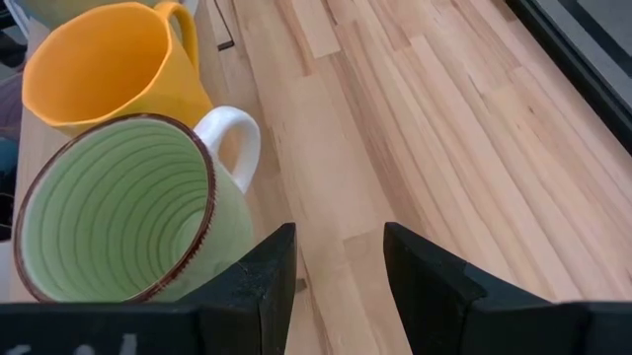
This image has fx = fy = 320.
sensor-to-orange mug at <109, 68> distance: 21 cm
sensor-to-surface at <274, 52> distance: 50 cm
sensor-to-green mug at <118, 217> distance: 17 cm
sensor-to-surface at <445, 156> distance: 40 cm
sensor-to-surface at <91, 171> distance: 15 cm
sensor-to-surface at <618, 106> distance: 39 cm
